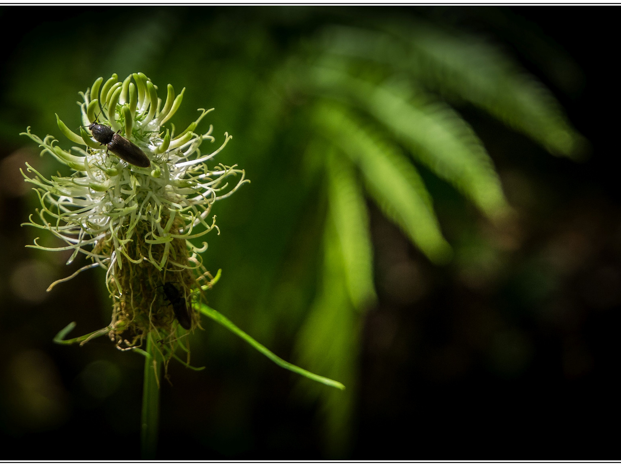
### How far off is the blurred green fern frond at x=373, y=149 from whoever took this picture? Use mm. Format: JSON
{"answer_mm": 157}

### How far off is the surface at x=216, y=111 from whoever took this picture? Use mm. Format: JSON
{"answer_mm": 167}

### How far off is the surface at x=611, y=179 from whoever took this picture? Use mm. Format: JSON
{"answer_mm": 207}

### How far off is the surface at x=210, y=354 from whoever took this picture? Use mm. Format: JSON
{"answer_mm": 191}

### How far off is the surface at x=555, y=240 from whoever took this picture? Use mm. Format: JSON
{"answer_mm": 204}

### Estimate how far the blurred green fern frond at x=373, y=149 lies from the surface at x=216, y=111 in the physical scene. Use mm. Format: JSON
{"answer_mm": 42}

